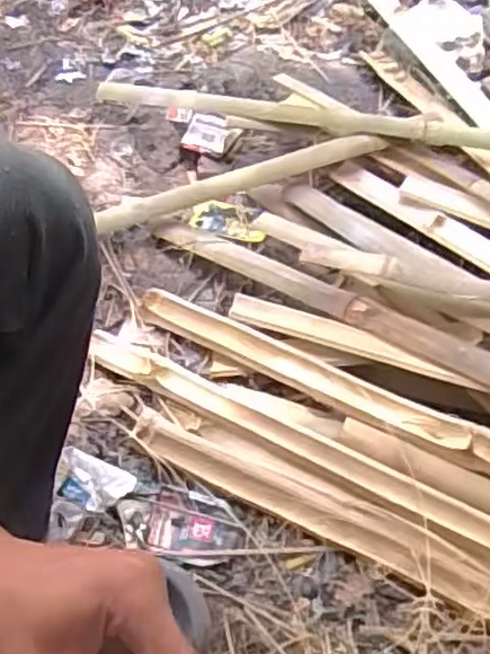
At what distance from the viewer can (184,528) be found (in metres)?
0.756

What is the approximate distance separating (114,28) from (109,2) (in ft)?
0.210

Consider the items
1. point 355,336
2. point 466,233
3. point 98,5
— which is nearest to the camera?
point 355,336

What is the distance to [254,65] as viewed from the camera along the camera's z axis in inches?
45.62

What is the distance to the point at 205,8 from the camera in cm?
122.8

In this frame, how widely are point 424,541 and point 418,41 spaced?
30.18 inches

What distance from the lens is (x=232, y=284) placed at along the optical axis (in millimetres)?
913

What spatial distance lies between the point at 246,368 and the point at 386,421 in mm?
167

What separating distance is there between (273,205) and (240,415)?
313mm

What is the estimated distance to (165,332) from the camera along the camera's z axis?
87.0 centimetres

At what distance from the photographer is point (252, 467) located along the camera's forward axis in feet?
2.543

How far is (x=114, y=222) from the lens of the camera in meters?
0.936

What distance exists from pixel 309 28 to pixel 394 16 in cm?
13.8

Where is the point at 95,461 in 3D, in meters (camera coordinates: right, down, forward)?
(-0.163, 0.146, 0.783)

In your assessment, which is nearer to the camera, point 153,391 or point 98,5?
point 153,391

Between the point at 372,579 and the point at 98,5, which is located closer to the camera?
the point at 372,579

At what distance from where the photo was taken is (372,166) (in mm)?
978

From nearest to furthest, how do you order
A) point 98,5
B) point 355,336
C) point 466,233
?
point 355,336
point 466,233
point 98,5

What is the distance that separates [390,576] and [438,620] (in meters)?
0.055

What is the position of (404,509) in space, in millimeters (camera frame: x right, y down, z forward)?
(155, 178, 736)

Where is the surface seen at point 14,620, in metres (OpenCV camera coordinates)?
(-0.100, 0.127, 0.310)

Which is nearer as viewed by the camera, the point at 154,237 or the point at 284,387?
the point at 284,387

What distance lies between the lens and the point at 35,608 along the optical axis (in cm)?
31.2
